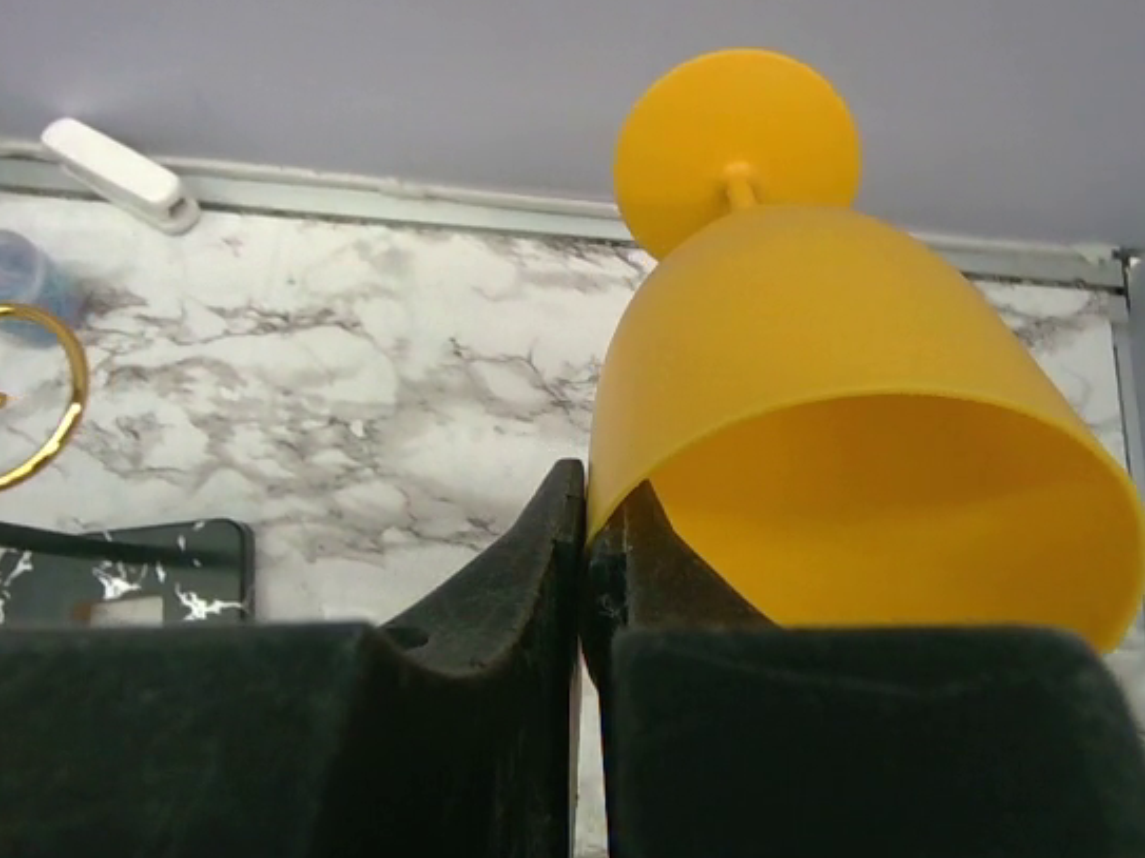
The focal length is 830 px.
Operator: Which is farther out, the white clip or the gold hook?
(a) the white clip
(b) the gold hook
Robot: a
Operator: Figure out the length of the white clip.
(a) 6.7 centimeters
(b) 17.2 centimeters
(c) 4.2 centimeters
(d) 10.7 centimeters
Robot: d
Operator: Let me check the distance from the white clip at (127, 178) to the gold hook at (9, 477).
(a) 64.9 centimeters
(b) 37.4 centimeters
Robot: b
